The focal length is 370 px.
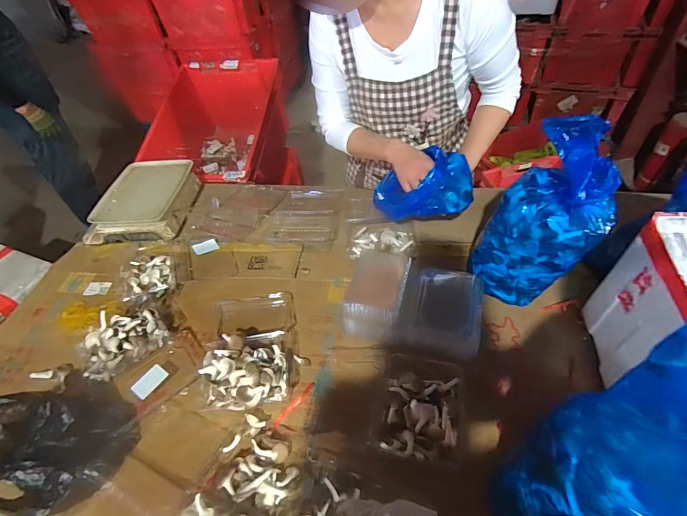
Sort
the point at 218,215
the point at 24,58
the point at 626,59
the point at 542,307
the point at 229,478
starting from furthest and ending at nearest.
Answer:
the point at 626,59 > the point at 24,58 > the point at 218,215 > the point at 542,307 > the point at 229,478

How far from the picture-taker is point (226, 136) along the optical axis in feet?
5.616

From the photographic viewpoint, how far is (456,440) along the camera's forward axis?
1.868 feet

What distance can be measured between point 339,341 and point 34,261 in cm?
141.3

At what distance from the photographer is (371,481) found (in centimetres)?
58.7

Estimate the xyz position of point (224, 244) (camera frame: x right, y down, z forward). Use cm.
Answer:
(-32.0, -3.7, 98.9)

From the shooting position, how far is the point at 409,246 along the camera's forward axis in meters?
0.865

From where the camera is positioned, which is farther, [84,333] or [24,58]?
[24,58]

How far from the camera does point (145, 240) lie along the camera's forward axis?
1.024 meters

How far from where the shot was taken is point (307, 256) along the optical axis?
93.5 centimetres

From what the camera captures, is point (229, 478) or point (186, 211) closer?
point (229, 478)

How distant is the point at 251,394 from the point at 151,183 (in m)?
0.749

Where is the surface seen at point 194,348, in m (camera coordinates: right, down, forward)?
(-0.320, 0.195, 0.794)

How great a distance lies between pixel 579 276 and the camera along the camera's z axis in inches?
30.71

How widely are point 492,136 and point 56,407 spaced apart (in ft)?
3.321

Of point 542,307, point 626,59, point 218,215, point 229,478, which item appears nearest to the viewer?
point 229,478

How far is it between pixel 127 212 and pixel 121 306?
1.027 feet

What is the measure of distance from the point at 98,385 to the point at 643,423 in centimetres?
85.7

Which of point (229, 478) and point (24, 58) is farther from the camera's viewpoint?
point (24, 58)

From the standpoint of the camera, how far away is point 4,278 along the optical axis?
145.0 cm

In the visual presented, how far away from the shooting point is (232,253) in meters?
0.964

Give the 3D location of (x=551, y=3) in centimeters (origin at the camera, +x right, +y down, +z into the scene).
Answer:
(105.3, -128.6, 186.7)

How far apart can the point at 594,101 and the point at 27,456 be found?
269.3cm
